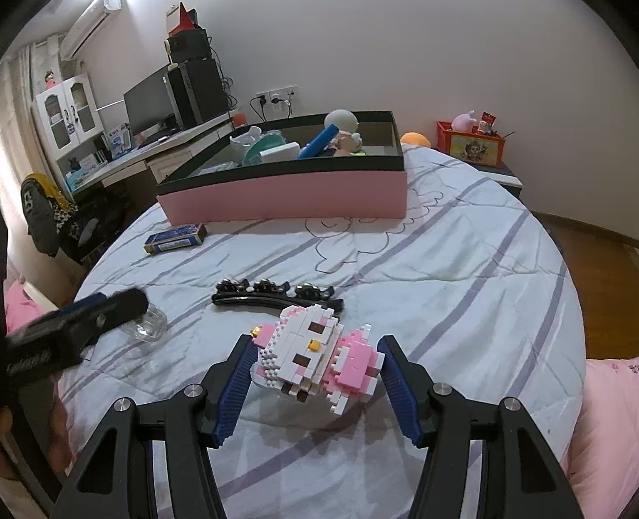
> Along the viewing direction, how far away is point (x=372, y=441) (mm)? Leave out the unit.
92
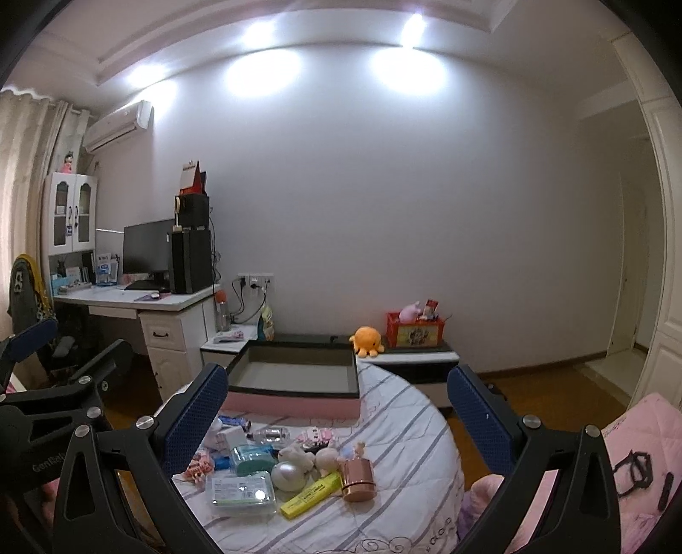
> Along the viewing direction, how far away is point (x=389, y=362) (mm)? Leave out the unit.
1313
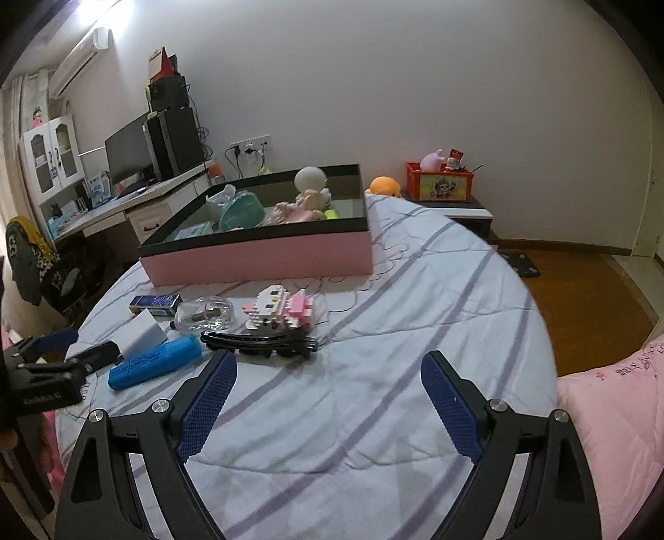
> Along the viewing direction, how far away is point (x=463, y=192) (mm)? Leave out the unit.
1085
